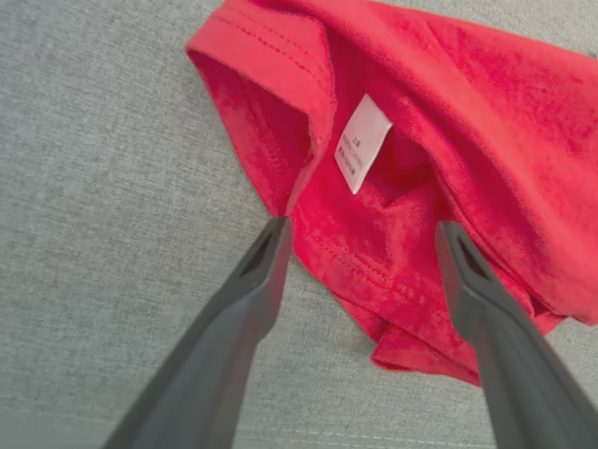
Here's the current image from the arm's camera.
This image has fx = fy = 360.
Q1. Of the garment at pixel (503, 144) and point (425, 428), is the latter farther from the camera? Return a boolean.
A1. true

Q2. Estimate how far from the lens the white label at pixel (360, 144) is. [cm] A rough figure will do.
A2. Approximately 13 centimeters.

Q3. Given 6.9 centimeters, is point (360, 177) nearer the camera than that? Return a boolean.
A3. false

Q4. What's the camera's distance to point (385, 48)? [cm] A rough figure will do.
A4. Approximately 10 centimeters.

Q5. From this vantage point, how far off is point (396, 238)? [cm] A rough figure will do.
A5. Around 13 centimeters.

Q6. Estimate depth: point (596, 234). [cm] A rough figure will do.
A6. Approximately 12 centimeters.

